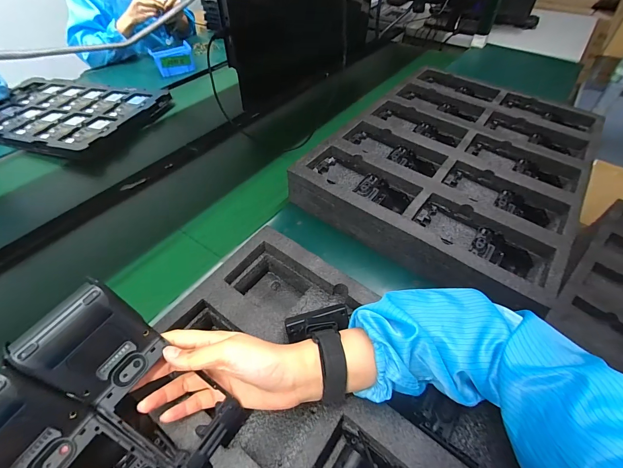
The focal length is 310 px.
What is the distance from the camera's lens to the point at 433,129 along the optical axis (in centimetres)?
69.8

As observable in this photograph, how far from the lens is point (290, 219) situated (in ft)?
1.910

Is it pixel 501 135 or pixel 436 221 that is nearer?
pixel 436 221

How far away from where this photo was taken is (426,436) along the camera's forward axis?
11.88 inches

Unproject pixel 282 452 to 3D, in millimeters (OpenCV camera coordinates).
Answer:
(-29, 215, 309)

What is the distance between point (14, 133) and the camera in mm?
760

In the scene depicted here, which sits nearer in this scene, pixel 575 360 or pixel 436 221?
pixel 575 360

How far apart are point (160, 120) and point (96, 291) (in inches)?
30.27

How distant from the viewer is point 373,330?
0.299 meters

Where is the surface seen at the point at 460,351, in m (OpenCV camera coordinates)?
(0.140, 0.111, 0.296)

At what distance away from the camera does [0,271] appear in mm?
517

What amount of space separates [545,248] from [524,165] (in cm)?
23.1

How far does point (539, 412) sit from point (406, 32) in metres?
1.570

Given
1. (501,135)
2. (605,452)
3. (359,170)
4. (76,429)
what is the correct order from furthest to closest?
(501,135)
(359,170)
(76,429)
(605,452)

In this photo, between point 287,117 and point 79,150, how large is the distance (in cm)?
50.2

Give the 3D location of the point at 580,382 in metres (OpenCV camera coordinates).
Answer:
(0.206, 0.114, 0.243)

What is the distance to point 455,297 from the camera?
13.47 inches

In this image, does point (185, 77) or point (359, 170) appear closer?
point (359, 170)

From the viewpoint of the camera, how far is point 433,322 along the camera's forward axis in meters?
0.315

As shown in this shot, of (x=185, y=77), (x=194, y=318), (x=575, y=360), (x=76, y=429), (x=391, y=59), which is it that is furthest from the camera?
(x=391, y=59)

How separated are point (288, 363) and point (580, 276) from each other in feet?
2.145

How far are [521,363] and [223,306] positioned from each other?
31.1 centimetres

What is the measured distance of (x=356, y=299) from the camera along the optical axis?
0.396m
